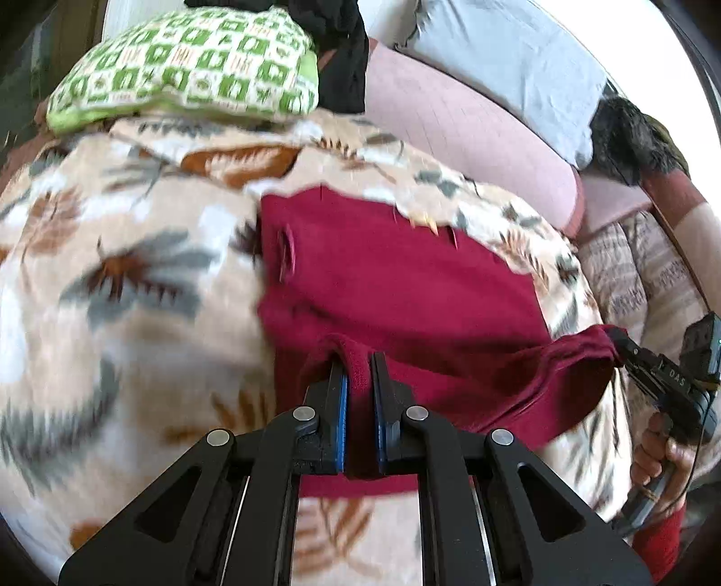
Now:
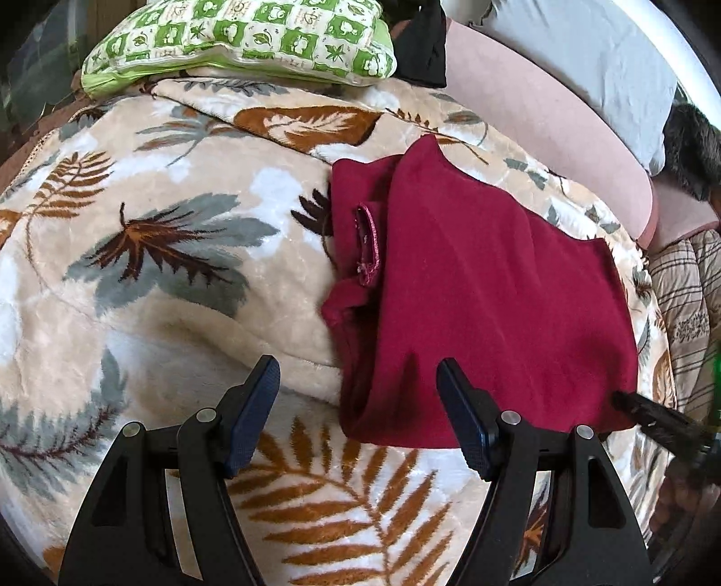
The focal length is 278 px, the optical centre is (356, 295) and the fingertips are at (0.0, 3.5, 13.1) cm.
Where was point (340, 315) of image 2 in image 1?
[271, 319]
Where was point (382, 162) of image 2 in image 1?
[299, 196]
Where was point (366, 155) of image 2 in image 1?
[287, 188]
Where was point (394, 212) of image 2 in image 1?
[309, 235]
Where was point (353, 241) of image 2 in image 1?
[277, 259]
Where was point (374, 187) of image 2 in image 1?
[292, 215]
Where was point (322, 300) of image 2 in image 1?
[256, 308]
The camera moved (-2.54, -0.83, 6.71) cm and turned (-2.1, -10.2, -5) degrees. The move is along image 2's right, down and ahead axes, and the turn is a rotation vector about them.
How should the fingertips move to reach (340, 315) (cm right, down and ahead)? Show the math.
Same point in image 1: (271, 319)
Lens distortion: too large to triangulate
Depth ≈ 15.8 cm
Right of the camera = (x - centre x) × depth / focal length = (340 - 356) × 15.8 / 278 = -0.9 cm
Down from the camera = (y - centre y) × depth / focal length = (315 - 295) × 15.8 / 278 = 1.1 cm
Offset = (right, down, depth) - fingertips = (-0.9, 1.1, 15.8) - (0.0, 3.5, 13.1) = (-0.9, -2.4, 2.7) cm
Between the fingers? no
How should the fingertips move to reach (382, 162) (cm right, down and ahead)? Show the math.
Same point in image 1: (299, 196)
Lens distortion: too large to triangulate
Depth ≈ 22.9 cm
Right of the camera ≈ 2.3 cm
Down from the camera ≈ -11.9 cm
Offset = (right, down, depth) - fingertips = (2.3, -11.9, 22.9) - (0.0, 3.5, 13.1) = (2.3, -15.4, 9.8) cm
Between the fingers? no
